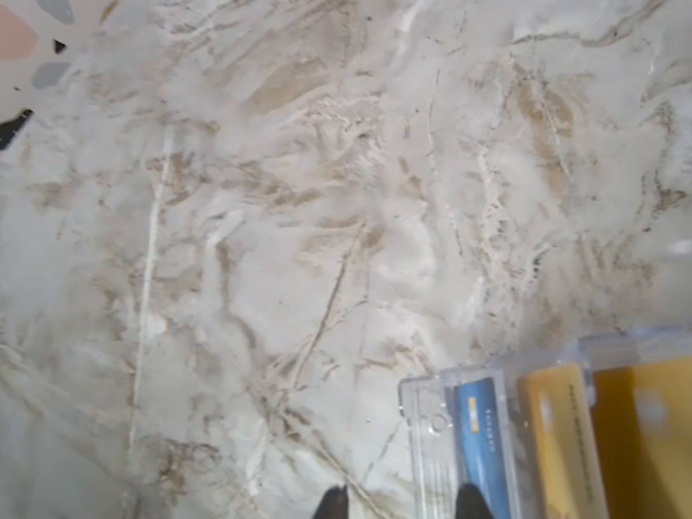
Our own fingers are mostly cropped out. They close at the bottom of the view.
teleop check: sideways distance from claw to the blue credit card in cm? Answer in JSON. Use signs: + is right.
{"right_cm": 2.8}
What is the projected distance from the fingertips to the blue credit card along the approach direction in cm? Answer in JSON.
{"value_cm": 4.9}
